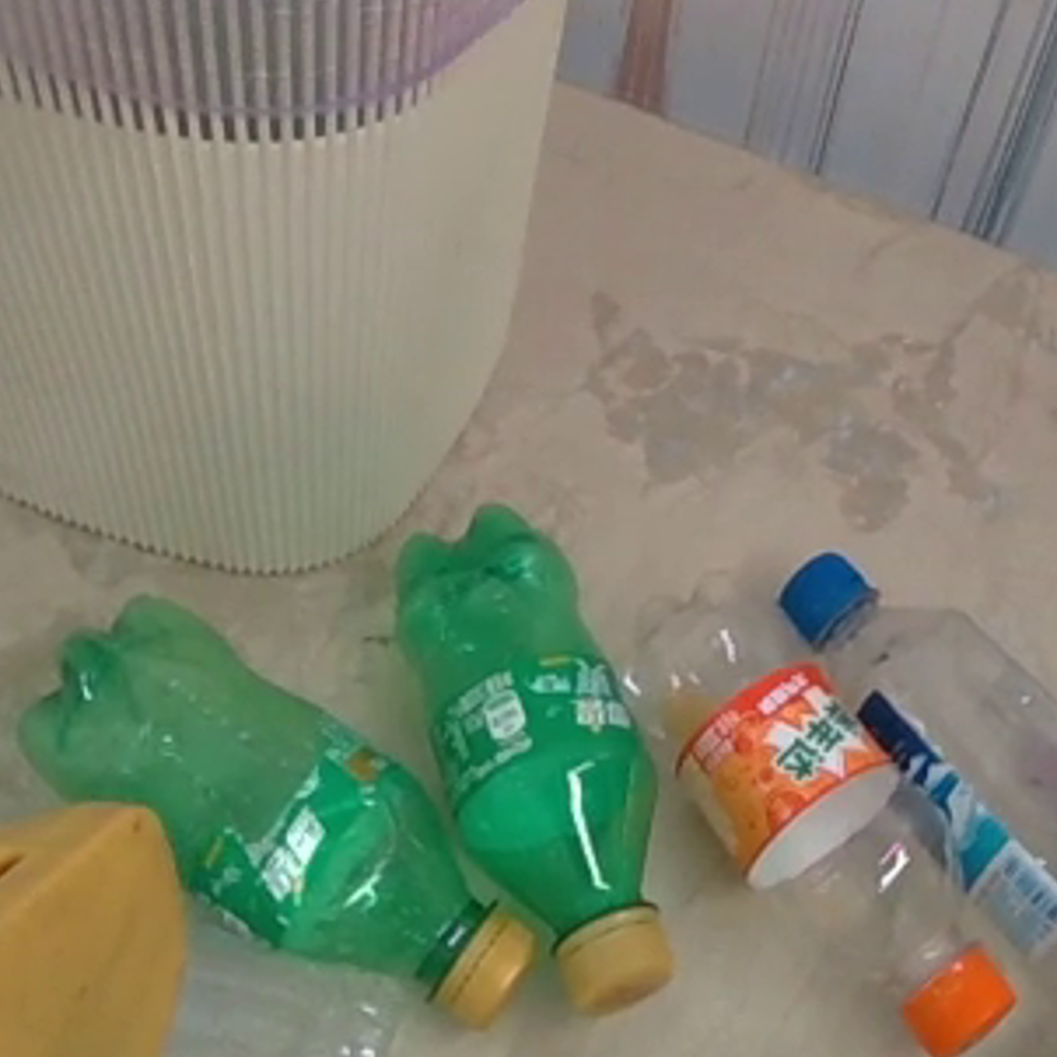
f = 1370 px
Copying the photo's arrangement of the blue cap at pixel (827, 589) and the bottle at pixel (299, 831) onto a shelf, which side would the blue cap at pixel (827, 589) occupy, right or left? right
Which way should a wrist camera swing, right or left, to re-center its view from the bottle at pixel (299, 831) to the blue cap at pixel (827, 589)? right
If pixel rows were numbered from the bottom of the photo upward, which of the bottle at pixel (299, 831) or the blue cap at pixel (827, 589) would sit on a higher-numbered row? the blue cap
